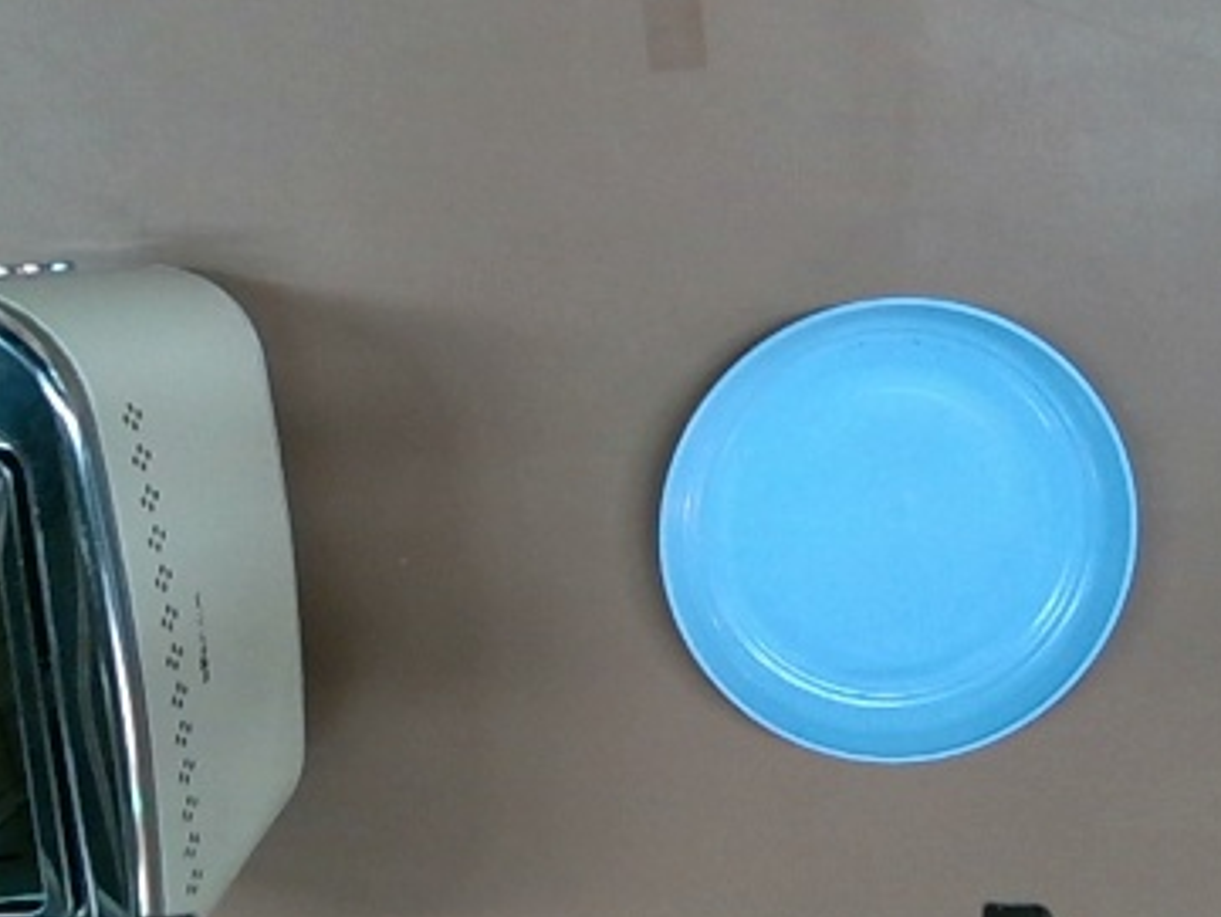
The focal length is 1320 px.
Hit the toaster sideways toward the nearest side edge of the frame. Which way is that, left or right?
Left
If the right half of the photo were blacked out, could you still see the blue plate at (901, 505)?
No
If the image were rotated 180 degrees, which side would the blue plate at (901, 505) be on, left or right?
Left
